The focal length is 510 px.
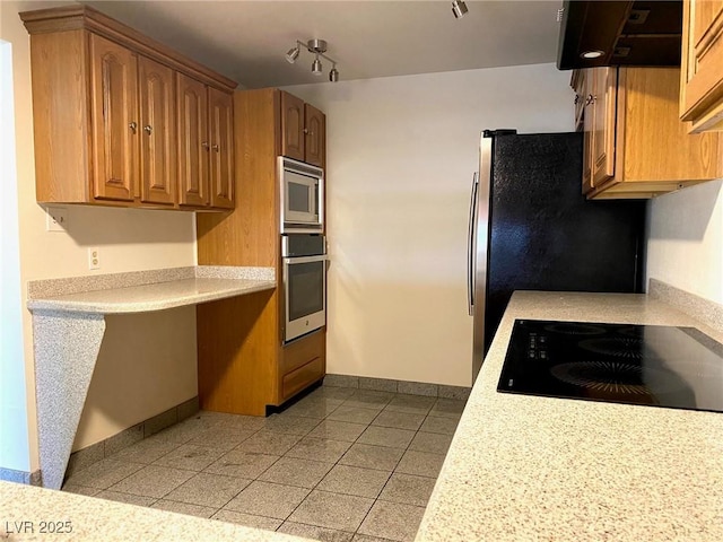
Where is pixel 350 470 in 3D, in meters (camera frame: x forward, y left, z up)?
(2.59, 0.05, -1.00)

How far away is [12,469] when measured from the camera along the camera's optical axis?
7.73ft

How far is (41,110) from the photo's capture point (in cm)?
229

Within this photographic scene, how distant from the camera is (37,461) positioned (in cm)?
236

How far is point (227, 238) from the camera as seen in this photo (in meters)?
3.41

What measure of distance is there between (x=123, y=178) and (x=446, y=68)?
228 centimetres

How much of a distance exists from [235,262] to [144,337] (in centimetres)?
73

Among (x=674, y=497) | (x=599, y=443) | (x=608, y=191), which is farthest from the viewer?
(x=608, y=191)

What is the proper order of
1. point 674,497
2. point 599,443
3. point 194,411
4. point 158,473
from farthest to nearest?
1. point 194,411
2. point 158,473
3. point 599,443
4. point 674,497

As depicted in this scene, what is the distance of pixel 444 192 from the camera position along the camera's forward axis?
371 cm

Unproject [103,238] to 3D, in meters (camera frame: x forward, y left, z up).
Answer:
(2.72, 1.36, 0.17)

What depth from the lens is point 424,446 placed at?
2.90m

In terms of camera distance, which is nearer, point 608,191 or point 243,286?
point 608,191

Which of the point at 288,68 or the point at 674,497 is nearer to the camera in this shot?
the point at 674,497

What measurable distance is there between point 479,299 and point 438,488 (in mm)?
2138

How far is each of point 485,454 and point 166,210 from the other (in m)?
2.78

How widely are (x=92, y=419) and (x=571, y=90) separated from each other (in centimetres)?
349

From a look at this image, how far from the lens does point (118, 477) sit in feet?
8.24

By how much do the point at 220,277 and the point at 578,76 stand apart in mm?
2442

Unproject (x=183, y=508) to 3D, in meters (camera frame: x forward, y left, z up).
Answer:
(2.21, 0.76, -1.02)

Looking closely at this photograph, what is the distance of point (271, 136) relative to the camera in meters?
3.25

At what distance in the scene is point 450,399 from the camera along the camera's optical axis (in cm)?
377

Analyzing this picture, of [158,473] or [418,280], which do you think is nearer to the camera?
[158,473]
